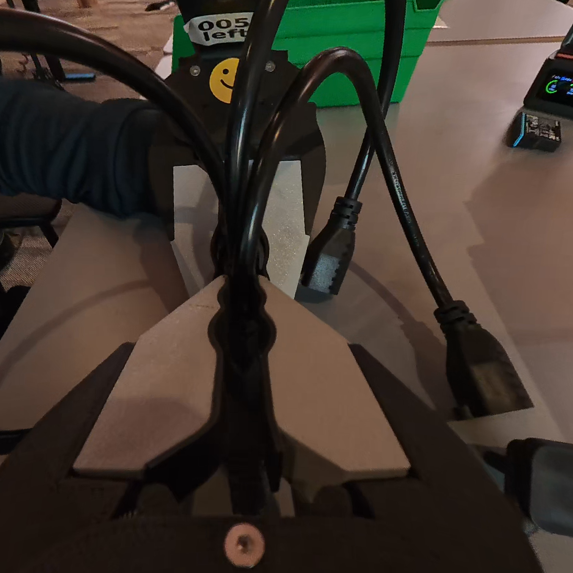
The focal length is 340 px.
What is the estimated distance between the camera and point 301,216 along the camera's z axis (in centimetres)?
18.6

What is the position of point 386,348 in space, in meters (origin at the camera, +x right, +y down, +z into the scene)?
(0.060, 0.040, 0.224)

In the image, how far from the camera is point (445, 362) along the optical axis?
0.219 metres

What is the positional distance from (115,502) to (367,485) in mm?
45

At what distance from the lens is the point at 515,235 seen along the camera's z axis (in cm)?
30.5

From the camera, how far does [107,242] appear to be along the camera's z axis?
0.907 feet

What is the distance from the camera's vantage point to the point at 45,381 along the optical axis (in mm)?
189

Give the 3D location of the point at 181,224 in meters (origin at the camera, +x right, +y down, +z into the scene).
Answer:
(-0.058, -0.032, 0.179)

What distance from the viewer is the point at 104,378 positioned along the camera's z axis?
0.077 m

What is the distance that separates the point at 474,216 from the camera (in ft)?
1.050

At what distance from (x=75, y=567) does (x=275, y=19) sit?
14.0 centimetres

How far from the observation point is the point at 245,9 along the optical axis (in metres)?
0.157

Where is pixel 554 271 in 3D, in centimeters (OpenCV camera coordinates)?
(19.0, -0.9, 27.8)

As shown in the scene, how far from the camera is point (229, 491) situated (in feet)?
0.524
